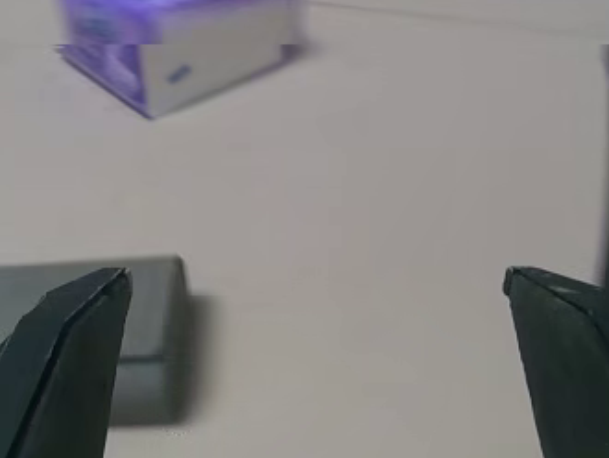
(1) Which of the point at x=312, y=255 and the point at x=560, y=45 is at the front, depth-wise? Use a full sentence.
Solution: Between the point at x=312, y=255 and the point at x=560, y=45, the one closer to the camera is the point at x=312, y=255.
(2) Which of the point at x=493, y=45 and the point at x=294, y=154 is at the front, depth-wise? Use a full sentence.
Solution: Between the point at x=493, y=45 and the point at x=294, y=154, the one closer to the camera is the point at x=294, y=154.
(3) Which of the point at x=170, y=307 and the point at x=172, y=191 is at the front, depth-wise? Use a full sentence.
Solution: Between the point at x=170, y=307 and the point at x=172, y=191, the one closer to the camera is the point at x=170, y=307.
